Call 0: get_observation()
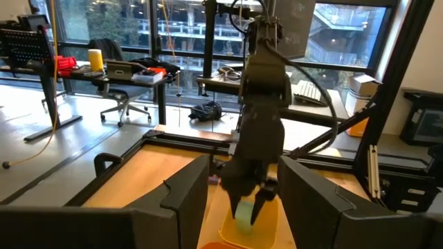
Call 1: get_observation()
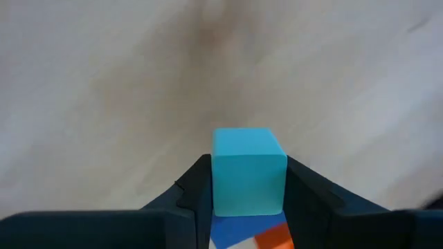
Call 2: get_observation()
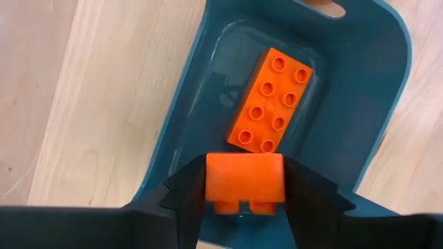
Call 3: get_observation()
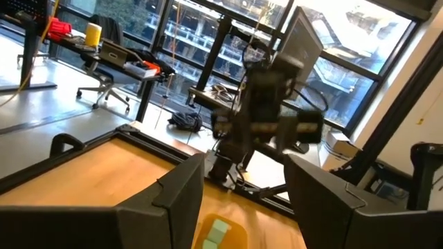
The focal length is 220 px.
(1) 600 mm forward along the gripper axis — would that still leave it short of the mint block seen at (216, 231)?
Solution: no
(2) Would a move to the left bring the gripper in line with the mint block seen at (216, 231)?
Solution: yes
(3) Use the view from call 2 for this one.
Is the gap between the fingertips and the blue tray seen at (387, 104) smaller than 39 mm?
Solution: no
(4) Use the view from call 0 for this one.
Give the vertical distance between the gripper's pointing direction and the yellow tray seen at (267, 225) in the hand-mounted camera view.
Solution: Jog 292 mm down.
